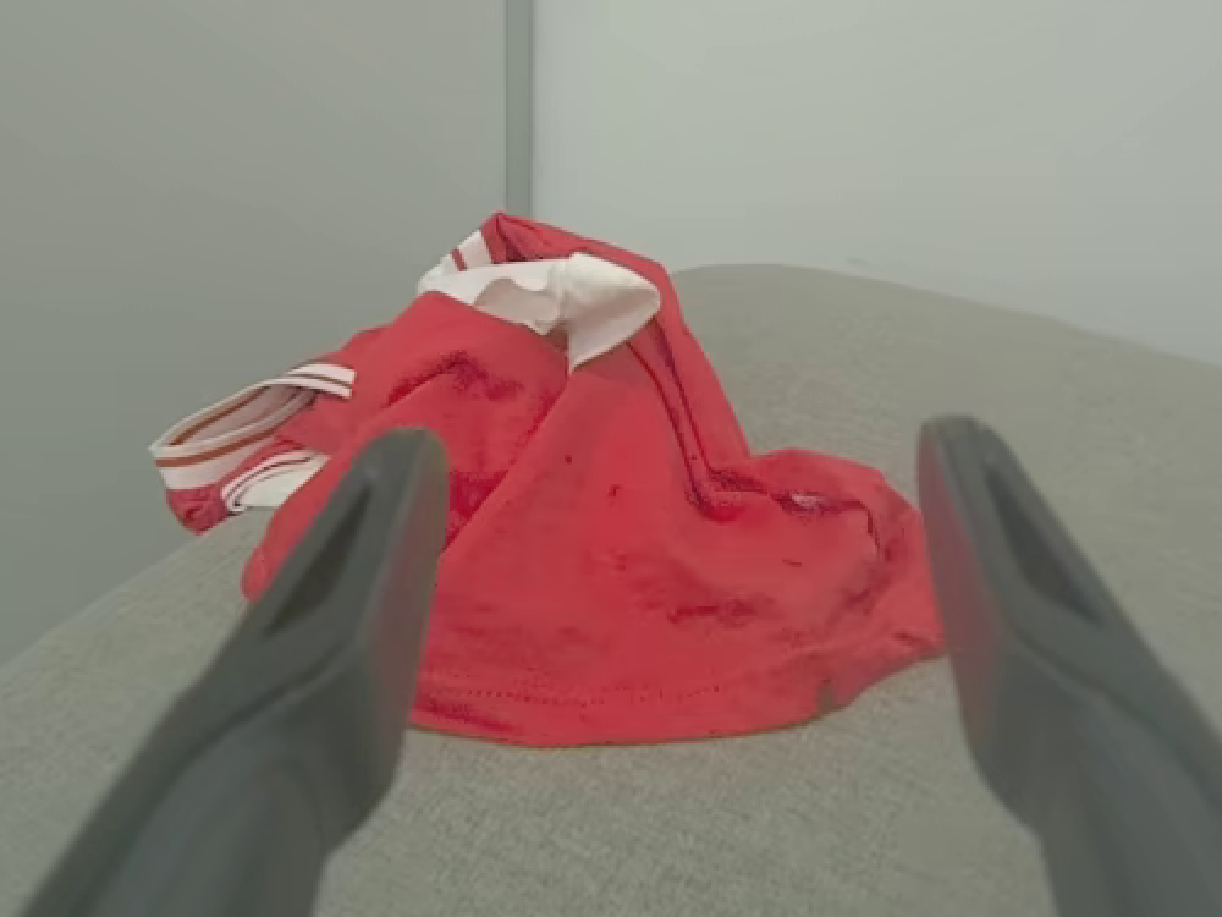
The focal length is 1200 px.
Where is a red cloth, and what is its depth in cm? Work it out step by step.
Pixel: (683, 573)
Opposite edges: (404, 310), (764, 730)
Span in the image = √((764 - 404)² + (730 - 310)²) = 553 px
Physical span ≈ 16.2 cm
Distance from the camera = focal length · physical span / span in the image = 1200 · 16.2 / 553 = 35.2 cm
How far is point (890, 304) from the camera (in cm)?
57.4
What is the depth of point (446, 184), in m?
0.852
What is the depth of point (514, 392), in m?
0.345
